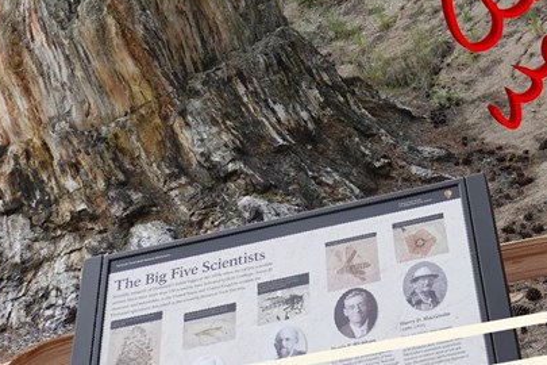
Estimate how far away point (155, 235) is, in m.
5.426
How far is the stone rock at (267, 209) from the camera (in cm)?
544.1
